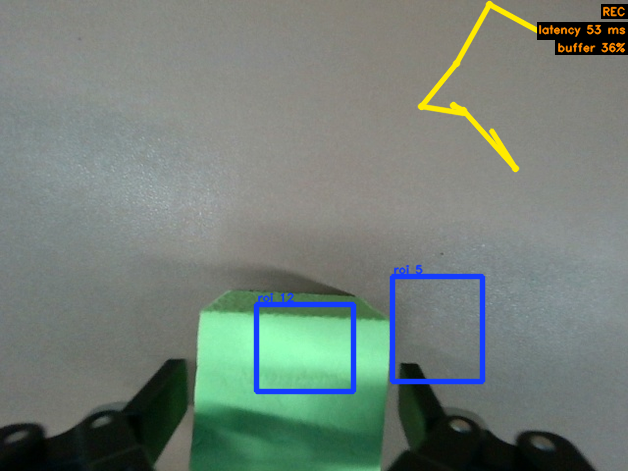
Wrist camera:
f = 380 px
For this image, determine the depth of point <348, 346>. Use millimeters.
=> 117 mm
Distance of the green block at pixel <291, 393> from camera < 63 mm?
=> No
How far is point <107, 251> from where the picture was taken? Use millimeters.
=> 170 mm
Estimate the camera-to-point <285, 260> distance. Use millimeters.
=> 175 mm
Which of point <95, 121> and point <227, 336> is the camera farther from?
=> Point <95, 121>
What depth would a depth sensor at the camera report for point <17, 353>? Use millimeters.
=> 169 mm
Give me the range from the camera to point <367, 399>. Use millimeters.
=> 118 mm
